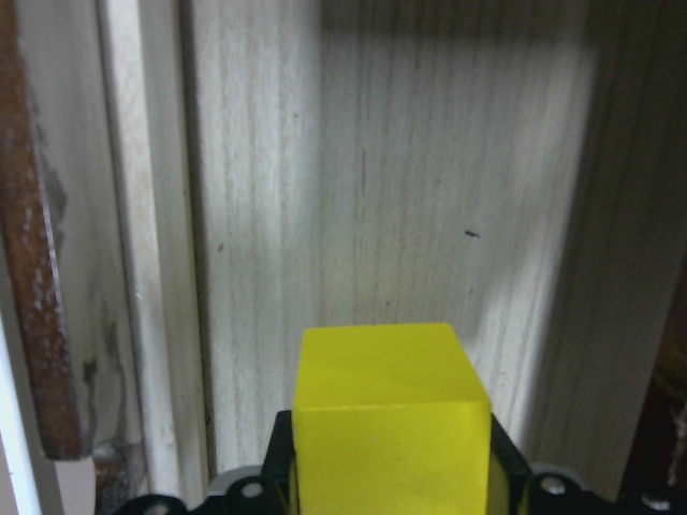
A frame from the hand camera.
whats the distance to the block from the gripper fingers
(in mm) 39 mm
